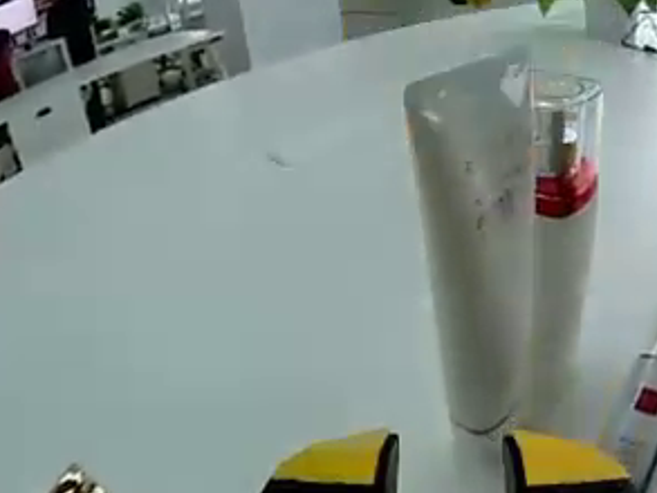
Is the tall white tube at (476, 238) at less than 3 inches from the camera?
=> no
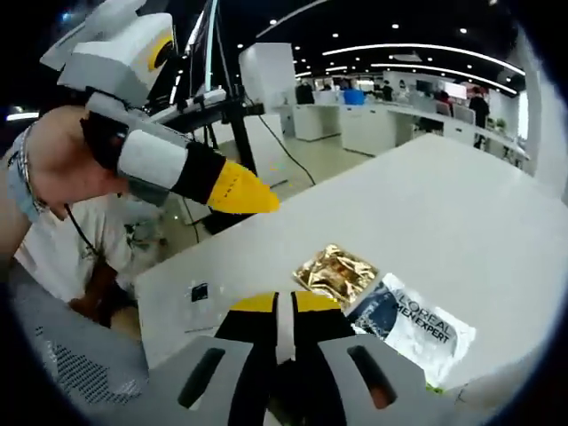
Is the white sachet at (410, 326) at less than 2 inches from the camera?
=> no
